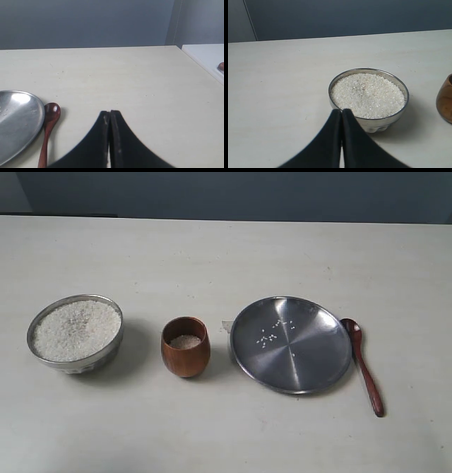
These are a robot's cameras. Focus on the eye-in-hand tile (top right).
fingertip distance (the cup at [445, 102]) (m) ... 0.25
